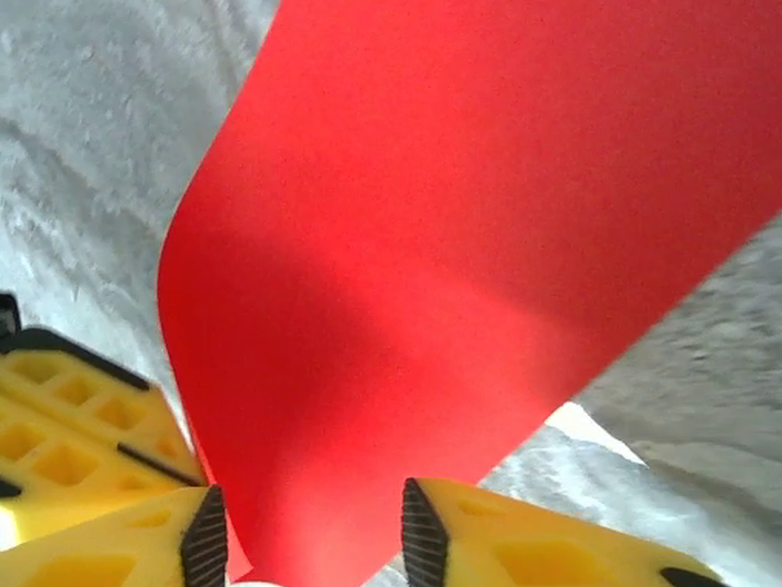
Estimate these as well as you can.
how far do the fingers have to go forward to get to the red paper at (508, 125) approximately 3 cm
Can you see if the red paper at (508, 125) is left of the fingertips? no
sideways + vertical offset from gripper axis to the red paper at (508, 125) right 3 cm / up 5 cm
